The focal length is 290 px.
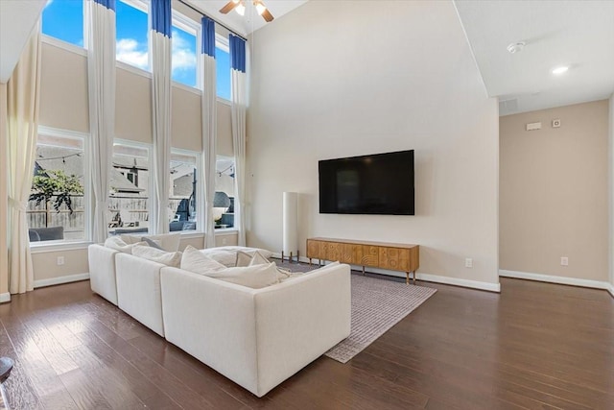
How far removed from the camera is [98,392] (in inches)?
73.4

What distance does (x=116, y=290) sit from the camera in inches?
129

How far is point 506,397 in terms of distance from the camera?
1.80 m

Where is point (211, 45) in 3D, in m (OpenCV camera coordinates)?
(-2.13, -3.56, 6.39)

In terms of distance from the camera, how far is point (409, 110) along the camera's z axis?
471cm

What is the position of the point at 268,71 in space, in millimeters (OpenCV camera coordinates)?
(-922, -3163, 6789)

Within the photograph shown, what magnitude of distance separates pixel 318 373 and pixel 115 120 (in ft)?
17.4

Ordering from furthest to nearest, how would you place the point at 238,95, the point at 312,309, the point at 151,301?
the point at 238,95 > the point at 151,301 > the point at 312,309

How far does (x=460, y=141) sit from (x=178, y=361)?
4.41 metres

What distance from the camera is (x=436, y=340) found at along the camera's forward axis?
2.57 m

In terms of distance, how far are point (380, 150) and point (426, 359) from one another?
352cm

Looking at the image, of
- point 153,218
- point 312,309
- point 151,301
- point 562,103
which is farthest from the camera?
point 153,218

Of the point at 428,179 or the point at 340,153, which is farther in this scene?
the point at 340,153

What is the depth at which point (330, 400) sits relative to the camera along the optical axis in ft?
5.84

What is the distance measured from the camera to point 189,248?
2.53 m

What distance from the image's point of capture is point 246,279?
1.96 m

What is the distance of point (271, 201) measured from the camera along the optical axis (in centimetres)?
664

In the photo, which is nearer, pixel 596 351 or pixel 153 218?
pixel 596 351

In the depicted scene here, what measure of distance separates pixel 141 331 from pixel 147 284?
1.64 ft

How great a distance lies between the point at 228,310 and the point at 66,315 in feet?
8.39

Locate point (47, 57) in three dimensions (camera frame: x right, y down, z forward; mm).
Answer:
(-3907, -2224, 4309)

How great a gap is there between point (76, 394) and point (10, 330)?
1.63 metres
